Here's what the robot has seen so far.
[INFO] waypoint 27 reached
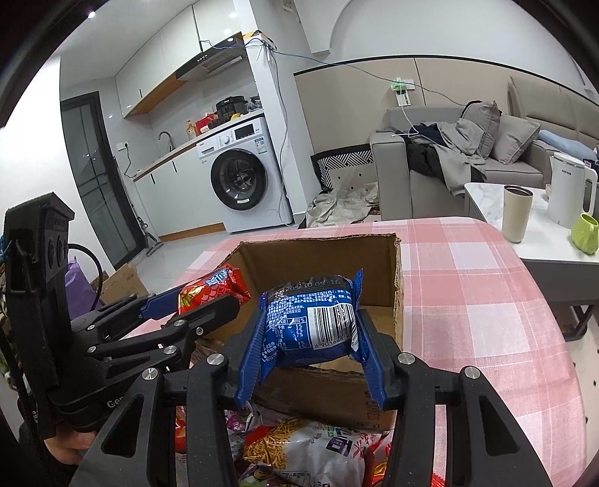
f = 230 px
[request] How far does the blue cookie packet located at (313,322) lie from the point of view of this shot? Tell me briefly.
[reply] Estimated at 0.3 feet.
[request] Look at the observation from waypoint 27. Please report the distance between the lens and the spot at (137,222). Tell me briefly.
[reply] 8.0 feet, roughly.
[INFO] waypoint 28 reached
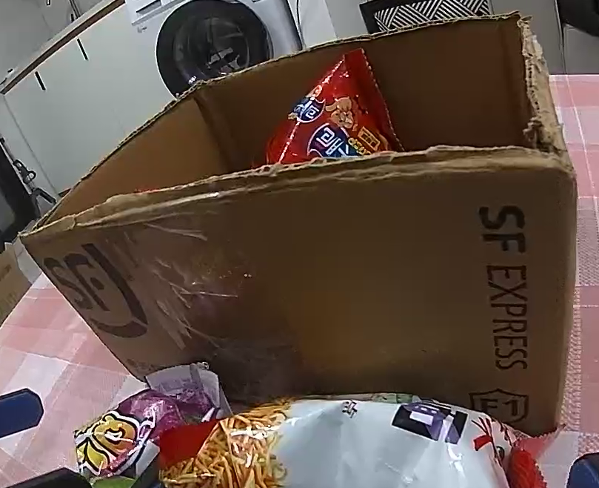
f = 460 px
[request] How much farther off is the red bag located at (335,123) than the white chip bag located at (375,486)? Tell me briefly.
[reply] The red bag located at (335,123) is 0.5 feet farther back.
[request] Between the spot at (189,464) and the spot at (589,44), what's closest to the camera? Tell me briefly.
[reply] The spot at (189,464), I think.
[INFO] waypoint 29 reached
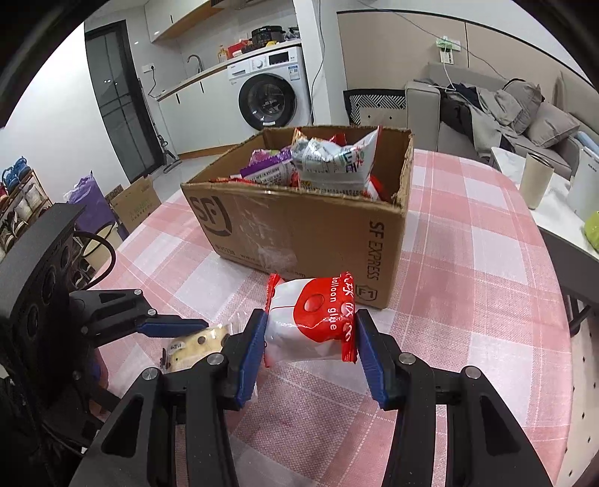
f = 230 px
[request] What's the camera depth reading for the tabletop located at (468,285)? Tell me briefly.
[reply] Approximately 0.7 feet.
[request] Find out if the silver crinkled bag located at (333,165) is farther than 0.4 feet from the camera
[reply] Yep
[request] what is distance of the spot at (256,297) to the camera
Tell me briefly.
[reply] About 0.8 feet from the camera.
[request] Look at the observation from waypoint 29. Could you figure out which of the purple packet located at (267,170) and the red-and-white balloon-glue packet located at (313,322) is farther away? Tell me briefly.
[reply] The purple packet is more distant.
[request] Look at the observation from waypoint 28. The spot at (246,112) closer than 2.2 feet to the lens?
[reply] Yep
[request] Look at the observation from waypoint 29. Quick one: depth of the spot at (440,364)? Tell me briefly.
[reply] It's about 0.6 feet away.
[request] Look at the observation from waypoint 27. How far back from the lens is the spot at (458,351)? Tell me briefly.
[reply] Its depth is about 0.7 feet.
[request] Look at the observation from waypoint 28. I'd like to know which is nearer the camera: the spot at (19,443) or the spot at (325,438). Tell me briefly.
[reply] The spot at (325,438).
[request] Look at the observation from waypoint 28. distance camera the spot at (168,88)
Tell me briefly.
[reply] The spot at (168,88) sits about 6.6 feet away.
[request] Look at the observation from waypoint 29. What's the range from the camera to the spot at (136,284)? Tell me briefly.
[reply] That's 1.0 feet.
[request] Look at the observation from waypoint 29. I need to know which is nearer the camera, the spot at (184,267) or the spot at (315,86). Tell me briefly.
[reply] the spot at (184,267)
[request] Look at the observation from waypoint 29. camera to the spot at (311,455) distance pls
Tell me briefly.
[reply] Approximately 0.4 feet.
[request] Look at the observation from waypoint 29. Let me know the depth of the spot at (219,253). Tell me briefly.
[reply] Looks like 1.0 feet.
